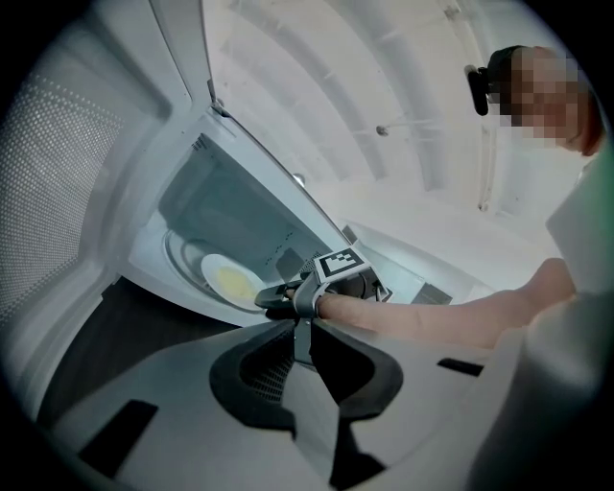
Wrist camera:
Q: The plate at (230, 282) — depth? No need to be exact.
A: The plate at (230, 282) appears at a camera distance of 0.26 m.
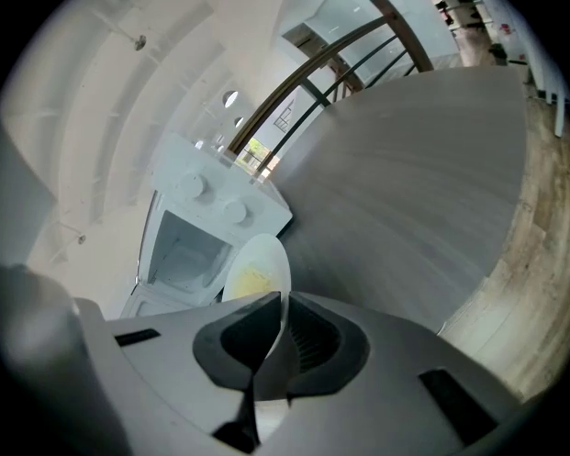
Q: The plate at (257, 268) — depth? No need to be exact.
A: The plate at (257, 268) appears at a camera distance of 0.16 m.
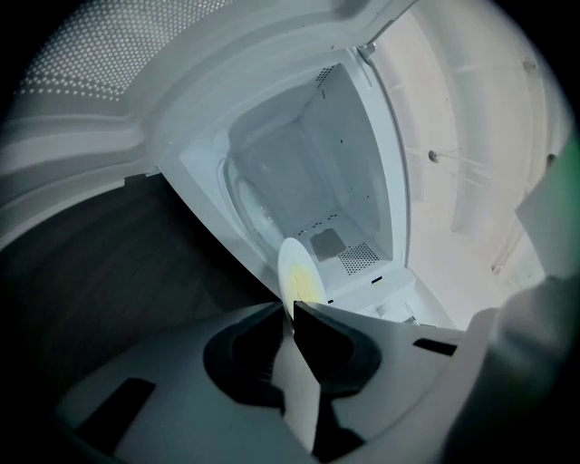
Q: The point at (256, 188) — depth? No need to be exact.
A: The point at (256, 188) appears at a camera distance of 0.31 m.
